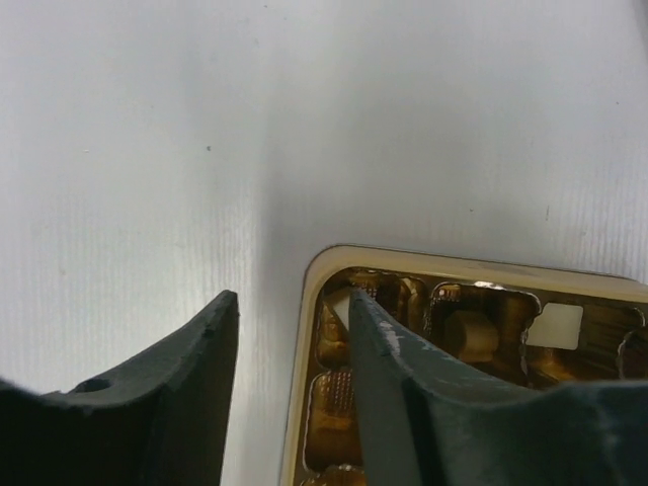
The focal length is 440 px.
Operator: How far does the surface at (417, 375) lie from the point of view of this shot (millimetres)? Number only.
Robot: 79
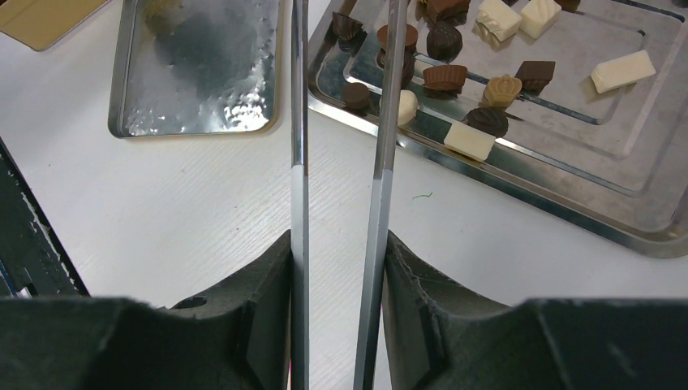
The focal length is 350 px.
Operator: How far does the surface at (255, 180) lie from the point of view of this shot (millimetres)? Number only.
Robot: 329
